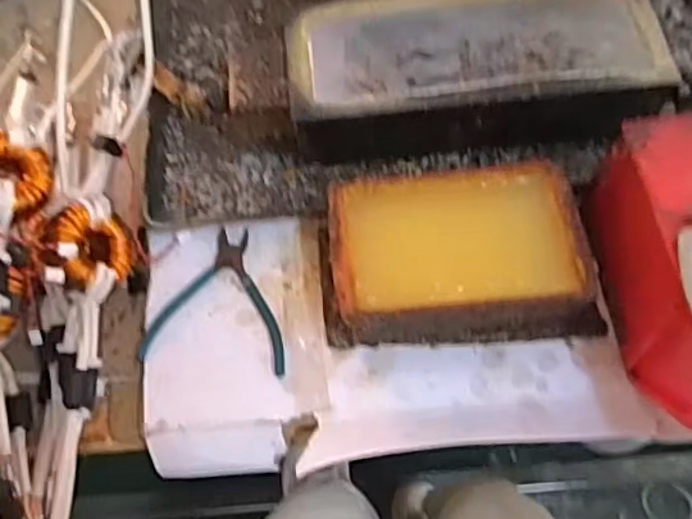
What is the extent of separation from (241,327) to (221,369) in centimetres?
4.2

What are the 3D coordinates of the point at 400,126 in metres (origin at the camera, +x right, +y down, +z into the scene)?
(0.052, -0.128, 0.687)

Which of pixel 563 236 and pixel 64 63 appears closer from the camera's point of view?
pixel 563 236

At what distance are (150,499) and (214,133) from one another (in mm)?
646

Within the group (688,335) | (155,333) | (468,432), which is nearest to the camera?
(688,335)

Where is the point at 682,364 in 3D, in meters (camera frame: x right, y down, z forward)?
(0.234, 0.073, 0.503)

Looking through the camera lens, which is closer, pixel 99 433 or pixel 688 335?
pixel 688 335

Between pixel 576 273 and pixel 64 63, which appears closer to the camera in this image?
pixel 576 273

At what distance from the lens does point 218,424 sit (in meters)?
0.578

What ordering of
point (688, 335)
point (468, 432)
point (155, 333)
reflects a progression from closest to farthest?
point (688, 335)
point (468, 432)
point (155, 333)

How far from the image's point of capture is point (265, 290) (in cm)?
63.5

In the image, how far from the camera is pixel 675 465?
116.4 cm

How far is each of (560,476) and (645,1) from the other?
776 mm

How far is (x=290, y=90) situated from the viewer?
25.27 inches

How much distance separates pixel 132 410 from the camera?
60.8 cm

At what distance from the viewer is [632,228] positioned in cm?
55.6

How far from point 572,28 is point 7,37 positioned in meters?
0.644

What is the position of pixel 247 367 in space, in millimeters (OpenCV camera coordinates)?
(-83, 91, 600)

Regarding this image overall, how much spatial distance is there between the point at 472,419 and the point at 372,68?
0.321 m

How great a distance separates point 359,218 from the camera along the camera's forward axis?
0.597 meters

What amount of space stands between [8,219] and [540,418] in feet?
1.493

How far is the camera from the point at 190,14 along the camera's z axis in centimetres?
81.1

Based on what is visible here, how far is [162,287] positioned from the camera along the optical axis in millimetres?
644
